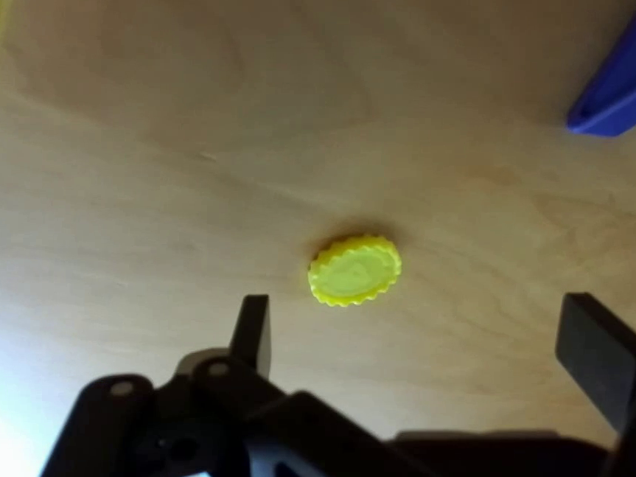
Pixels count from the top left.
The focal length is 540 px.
Q1. the spot at pixel column 148, row 444 or the desk at column 151, row 220 nearer to camera
A) the spot at pixel column 148, row 444
B) the desk at column 151, row 220
A1. A

Q2. How distant is the spot at pixel column 353, row 202 from the yellow disc at column 354, row 271?
A) 0.9 cm
B) 2.8 cm
C) 1.6 cm
D) 0.5 cm
A2. B

Q3. How far is the yellow disc at column 354, row 271 from where the picture was taken?
A) 17.7 cm
B) 8.4 cm
A3. A

Q4. Which one is closer up, the spot at pixel column 368, row 269 or the spot at pixel column 392, row 464?
A) the spot at pixel column 392, row 464
B) the spot at pixel column 368, row 269
A4. A

Q5. Which is the more faraway one, the spot at pixel column 353, row 202 or the spot at pixel column 6, row 124?
A) the spot at pixel column 6, row 124
B) the spot at pixel column 353, row 202
A5. B

Q6. If I'm looking through this camera, how far away is the spot at pixel column 501, row 207?
A) 18.1 cm
B) 9.5 cm
A6. A

Q7. What is the depth value of the spot at pixel column 603, row 158?
A) 17.5 cm
B) 32.3 cm
A7. A

